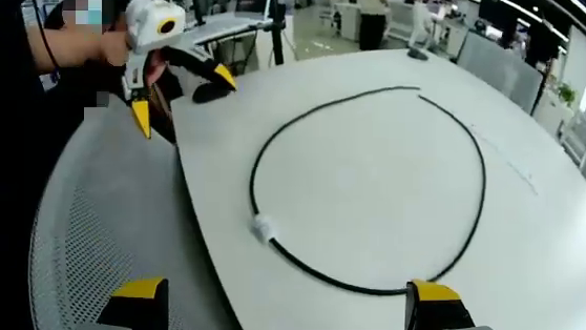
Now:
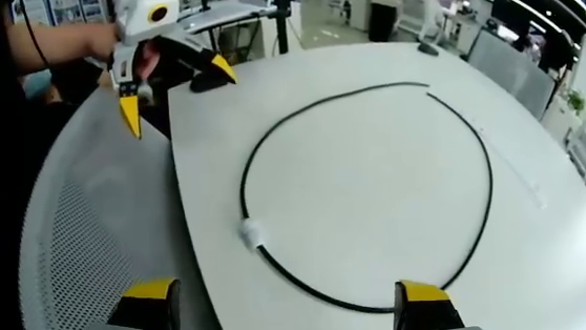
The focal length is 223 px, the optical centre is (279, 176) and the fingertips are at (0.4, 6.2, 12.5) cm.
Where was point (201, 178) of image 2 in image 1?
[209, 179]
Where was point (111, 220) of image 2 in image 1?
[124, 219]
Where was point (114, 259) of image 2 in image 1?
[128, 254]
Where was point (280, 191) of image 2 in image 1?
[288, 188]
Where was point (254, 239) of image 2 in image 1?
[266, 233]
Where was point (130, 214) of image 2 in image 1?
[142, 214]
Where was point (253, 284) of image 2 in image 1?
[266, 274]
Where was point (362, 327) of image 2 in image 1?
[371, 309]
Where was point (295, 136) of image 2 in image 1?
[298, 139]
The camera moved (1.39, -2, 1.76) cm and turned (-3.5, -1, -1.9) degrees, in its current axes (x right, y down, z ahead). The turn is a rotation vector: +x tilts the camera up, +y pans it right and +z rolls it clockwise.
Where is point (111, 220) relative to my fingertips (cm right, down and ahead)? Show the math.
Same point in image 1: (124, 219)
Lens distortion: too large to triangulate
Depth by eye ≈ 19.1 cm
Right of the camera ≈ -18.6 cm
Down from the camera ≈ 4.9 cm
Offset = (right, down, depth) - fingertips = (-18.6, 4.9, 19.1) - (0.4, 6.2, 12.5) = (-19.0, -1.3, 6.6) cm
Would the fingertips close on that exact spot? no
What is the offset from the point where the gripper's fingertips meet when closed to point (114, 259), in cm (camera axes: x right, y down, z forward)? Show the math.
Same point in image 1: (128, 254)
Lens distortion: too large to triangulate
Depth by eye ≈ 16.8 cm
Right of the camera ≈ -16.7 cm
Down from the camera ≈ 8.4 cm
Offset = (right, down, depth) - fingertips = (-16.7, 8.4, 16.8) - (0.4, 6.2, 12.5) = (-17.1, 2.2, 4.3) cm
Would the fingertips close on that exact spot? no
